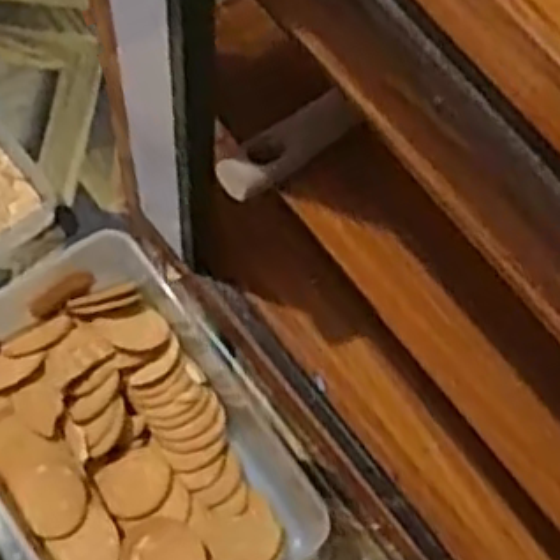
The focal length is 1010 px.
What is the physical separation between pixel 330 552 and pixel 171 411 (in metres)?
0.17

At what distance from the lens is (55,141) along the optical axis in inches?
37.76

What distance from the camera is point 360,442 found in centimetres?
81.9

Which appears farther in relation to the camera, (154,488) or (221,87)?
(154,488)

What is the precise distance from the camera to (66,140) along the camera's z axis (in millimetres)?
958

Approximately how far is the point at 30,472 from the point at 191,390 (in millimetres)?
146

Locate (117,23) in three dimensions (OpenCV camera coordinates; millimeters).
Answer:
(-142, -222, 893)

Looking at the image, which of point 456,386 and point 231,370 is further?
point 231,370

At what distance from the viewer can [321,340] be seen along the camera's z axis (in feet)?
2.75

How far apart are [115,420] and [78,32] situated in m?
0.40

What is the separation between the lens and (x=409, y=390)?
32.10 inches

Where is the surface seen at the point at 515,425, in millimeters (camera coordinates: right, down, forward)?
(145, 90, 627)

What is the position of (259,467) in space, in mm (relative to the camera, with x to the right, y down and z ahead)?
(-17, 157, 834)

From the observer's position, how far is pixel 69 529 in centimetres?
75.1

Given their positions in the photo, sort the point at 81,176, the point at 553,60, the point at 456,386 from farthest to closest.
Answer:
the point at 81,176 > the point at 456,386 > the point at 553,60

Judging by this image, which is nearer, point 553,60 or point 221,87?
point 553,60

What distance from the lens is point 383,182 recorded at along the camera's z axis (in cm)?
66.5

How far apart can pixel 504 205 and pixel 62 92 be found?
1.889 feet

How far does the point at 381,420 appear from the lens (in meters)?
0.82

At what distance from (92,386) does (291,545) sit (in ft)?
0.67

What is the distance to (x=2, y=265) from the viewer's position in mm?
890

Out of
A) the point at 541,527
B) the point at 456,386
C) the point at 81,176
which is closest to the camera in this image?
the point at 456,386

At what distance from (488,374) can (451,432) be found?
18.9cm
